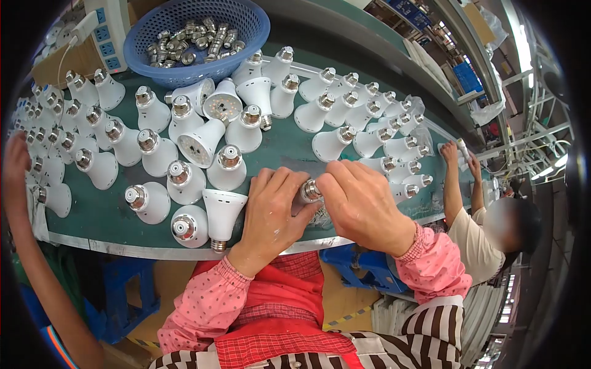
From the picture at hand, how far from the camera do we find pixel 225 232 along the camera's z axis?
0.249 m

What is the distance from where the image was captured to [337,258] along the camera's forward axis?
39.58 inches

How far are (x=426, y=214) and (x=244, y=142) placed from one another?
1.904 feet

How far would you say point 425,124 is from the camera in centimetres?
57.2

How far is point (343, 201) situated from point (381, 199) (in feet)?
0.144

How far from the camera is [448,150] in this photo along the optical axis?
55.4 centimetres

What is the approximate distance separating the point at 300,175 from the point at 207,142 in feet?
0.454

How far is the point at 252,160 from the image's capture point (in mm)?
319

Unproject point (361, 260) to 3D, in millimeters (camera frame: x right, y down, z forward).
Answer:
(352, 368, 863)

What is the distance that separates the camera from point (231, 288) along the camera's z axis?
22.1cm

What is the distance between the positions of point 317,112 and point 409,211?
0.380 metres

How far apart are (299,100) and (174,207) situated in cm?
32.0

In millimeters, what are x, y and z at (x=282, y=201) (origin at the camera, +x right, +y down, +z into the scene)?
(-11, 17, 229)

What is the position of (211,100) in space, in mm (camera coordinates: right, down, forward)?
(-130, -141, 261)

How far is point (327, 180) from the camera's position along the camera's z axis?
0.198 metres

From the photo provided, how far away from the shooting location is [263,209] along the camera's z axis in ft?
0.752

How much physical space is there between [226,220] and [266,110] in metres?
0.201

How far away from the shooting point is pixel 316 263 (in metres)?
0.486
